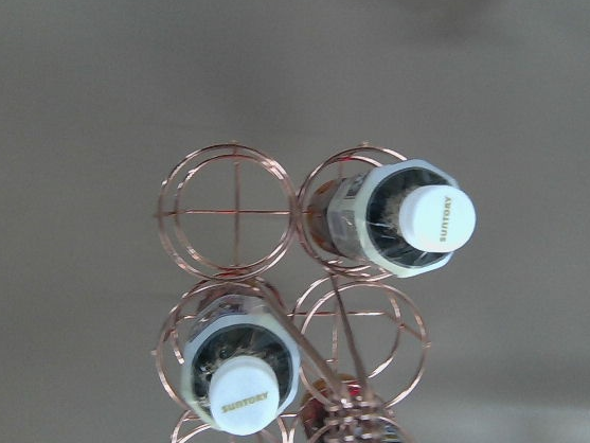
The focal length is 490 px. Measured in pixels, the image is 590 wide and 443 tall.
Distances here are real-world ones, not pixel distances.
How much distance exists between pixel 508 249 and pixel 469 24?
0.239m

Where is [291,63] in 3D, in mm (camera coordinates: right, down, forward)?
(-3, -164, 514)

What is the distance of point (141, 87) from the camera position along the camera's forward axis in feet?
1.690

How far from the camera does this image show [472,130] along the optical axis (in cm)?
51.5

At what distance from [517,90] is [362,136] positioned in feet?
0.558

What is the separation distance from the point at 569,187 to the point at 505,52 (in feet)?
0.517

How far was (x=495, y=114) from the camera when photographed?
514 mm

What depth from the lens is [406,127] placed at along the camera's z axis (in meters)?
0.515

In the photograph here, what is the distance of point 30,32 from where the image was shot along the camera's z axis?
20.25 inches

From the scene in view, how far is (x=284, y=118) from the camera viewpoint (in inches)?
20.30

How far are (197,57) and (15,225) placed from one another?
0.836ft

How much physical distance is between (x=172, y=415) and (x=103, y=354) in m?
0.097

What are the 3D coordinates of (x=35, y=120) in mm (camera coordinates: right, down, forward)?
(-265, -103, 516)

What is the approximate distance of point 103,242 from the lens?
518 mm

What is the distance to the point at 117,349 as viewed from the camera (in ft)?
1.707

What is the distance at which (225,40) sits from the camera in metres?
0.514

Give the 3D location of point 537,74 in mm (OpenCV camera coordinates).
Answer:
(255, -155, 513)

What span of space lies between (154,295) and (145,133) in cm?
16.8
